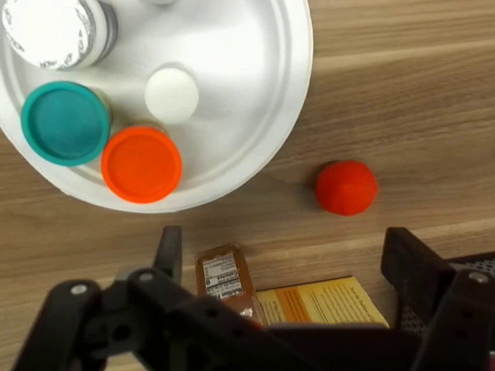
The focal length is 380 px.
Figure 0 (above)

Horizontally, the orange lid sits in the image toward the left.
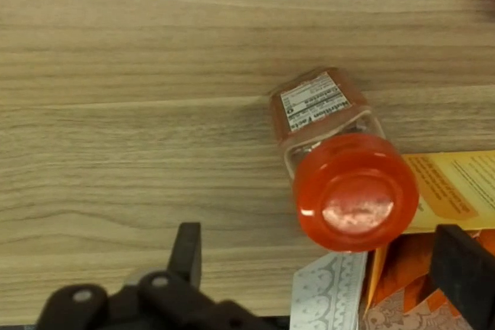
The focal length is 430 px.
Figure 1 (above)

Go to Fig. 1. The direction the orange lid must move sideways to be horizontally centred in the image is left.
